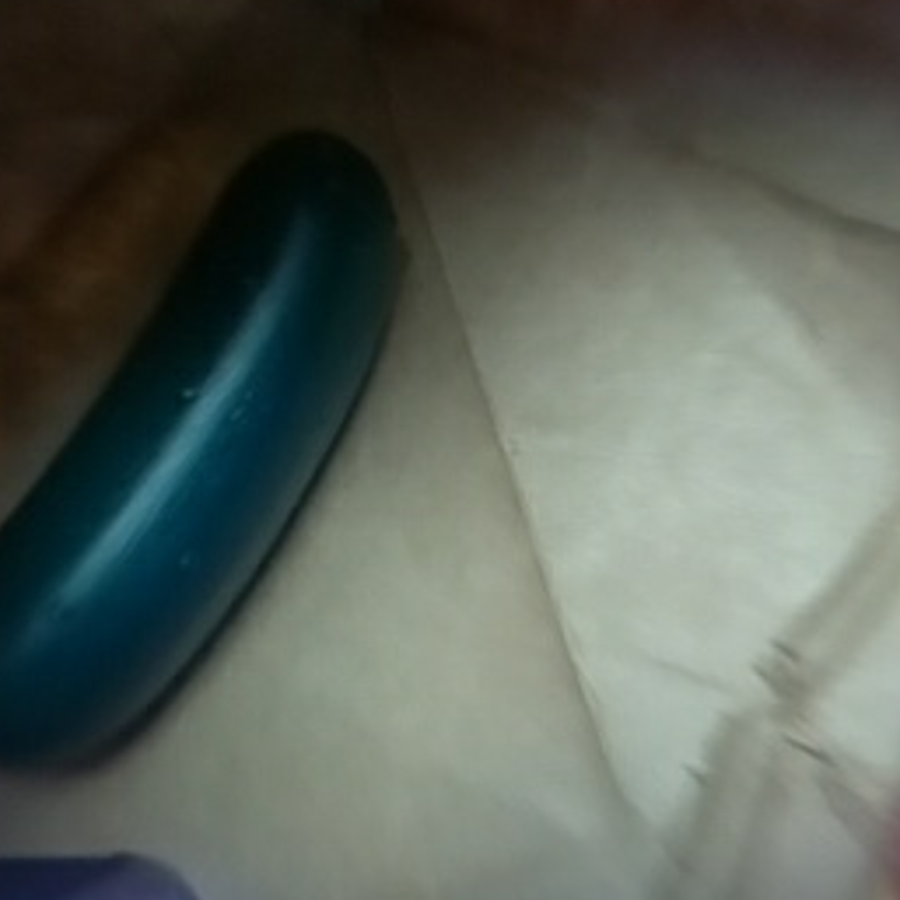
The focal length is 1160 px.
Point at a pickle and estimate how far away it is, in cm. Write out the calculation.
Pixel: (162, 457)
Opposite edges: (92, 406), (282, 537)
Size in the image = sqrt((282 - 92)^2 + (537 - 406)^2) = 231 px
True size: about 2.3 cm
Distance from the camera = focal length * true size / size in the image = 1160 * 2.3 / 231 = 11.5 cm
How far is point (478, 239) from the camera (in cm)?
13.3
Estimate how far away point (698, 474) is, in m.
0.126
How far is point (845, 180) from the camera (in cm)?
13.0
